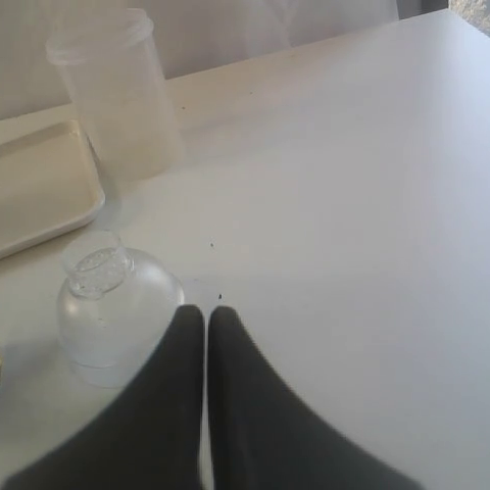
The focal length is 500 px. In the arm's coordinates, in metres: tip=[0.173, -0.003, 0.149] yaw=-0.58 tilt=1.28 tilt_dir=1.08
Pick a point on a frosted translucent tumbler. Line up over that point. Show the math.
Frosted translucent tumbler: pixel (105, 58)
Where the gripper would land: below the image
Gap right in the image: about -0.091 m
Gap up in the image: about 0.356 m
Image right, in the arm's axes = (cos(yaw), sin(yaw)) = (cos(-0.58), sin(-0.58)) = (0.836, -0.548)
Image up, in the arm's axes = (-sin(yaw), cos(yaw)) = (0.548, 0.836)
Move = gap right * image right + gap up * image up = -0.091 * (0.836, -0.548) + 0.356 * (0.548, 0.836) = (0.119, 0.347) m
Target = tip + move = (0.173, -0.003) + (0.119, 0.347) = (0.292, 0.344) m
Length of the move = sqrt(0.119^2 + 0.347^2) = 0.367 m
Already lined up (within 0.02 m)? 0.367 >= 0.02, so no
